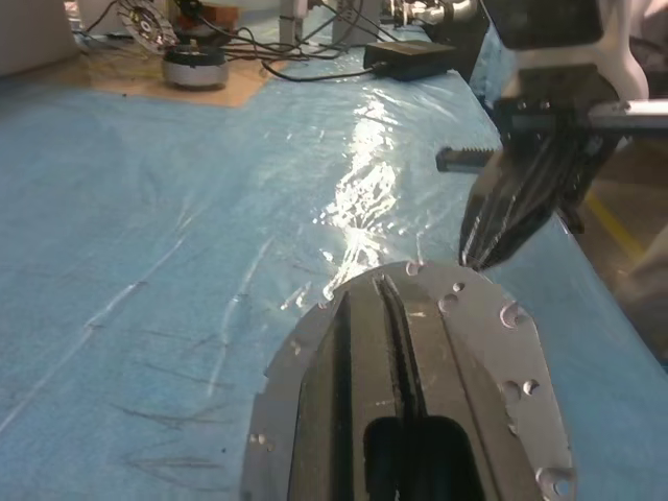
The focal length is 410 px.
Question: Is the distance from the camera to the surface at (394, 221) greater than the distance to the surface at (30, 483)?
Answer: Yes.

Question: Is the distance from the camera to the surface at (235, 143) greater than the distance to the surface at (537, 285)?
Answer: Yes.

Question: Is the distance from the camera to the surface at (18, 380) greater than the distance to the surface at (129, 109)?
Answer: No.

